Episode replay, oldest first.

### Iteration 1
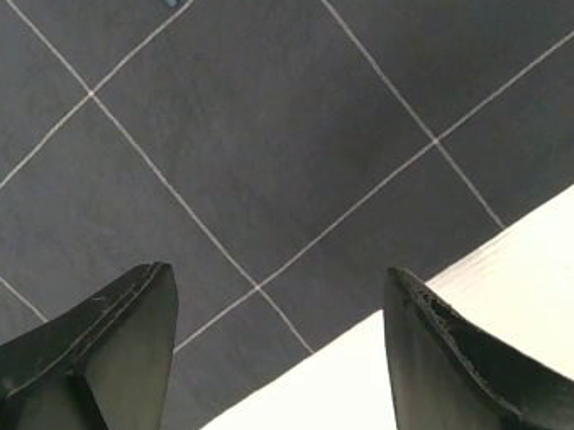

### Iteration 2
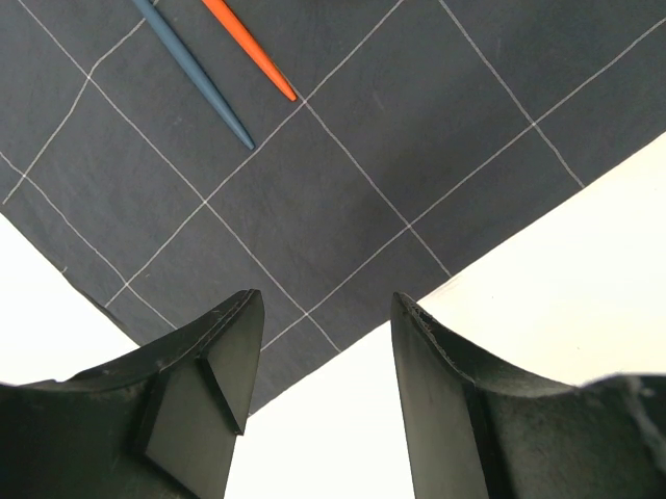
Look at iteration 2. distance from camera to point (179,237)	26.6 centimetres.
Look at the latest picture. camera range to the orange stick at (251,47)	22.6 centimetres.
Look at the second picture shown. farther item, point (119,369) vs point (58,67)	Point (58,67).
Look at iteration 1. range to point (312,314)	26.0 centimetres.
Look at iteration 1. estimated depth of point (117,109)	24.7 centimetres.
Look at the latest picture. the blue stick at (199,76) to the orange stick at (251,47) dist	3.5 centimetres.
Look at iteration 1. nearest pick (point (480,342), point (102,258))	Point (480,342).
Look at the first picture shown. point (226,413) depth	28.3 centimetres.
